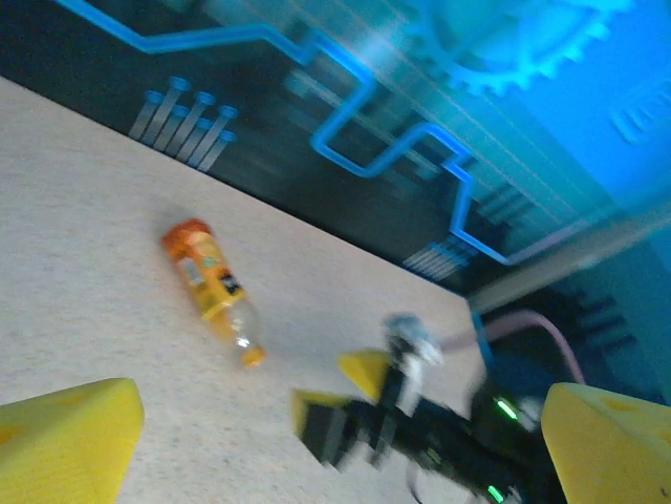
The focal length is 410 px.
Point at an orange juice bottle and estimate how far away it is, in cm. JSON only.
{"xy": [190, 244], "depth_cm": 51.3}
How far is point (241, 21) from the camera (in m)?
0.489
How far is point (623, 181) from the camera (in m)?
0.768
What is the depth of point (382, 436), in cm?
34.6
